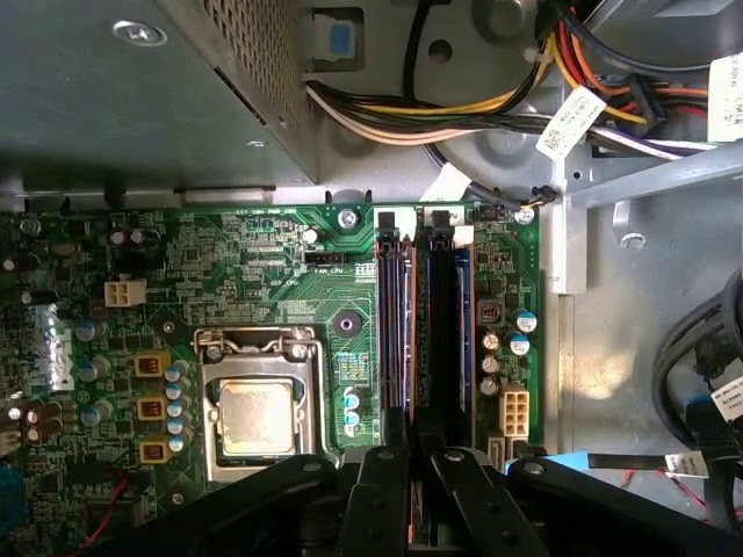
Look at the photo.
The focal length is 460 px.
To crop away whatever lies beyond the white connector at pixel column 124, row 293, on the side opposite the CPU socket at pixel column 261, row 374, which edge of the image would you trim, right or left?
Left.

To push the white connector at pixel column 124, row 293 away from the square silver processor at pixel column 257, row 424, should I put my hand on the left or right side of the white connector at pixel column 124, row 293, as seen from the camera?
Right.

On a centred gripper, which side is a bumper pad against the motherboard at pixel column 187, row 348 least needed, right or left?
Right.

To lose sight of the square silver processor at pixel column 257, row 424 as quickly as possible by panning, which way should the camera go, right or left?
Right.

